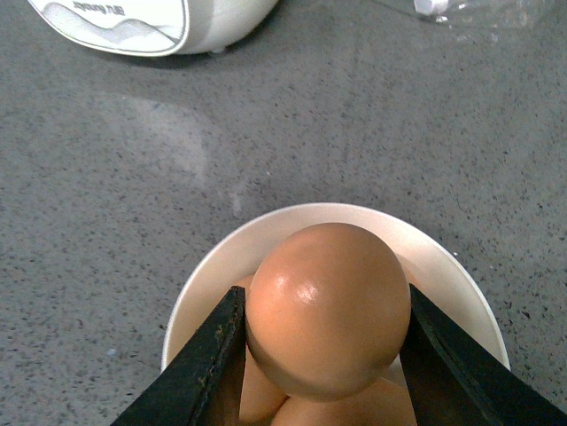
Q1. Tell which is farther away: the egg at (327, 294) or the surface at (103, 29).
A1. the surface at (103, 29)

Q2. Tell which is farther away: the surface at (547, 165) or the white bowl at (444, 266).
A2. the surface at (547, 165)

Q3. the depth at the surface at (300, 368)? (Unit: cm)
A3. 8.1cm

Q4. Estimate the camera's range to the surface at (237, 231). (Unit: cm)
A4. 14.8cm

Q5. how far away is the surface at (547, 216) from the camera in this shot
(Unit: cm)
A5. 19.9cm

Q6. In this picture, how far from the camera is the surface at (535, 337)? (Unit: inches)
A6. 6.4in

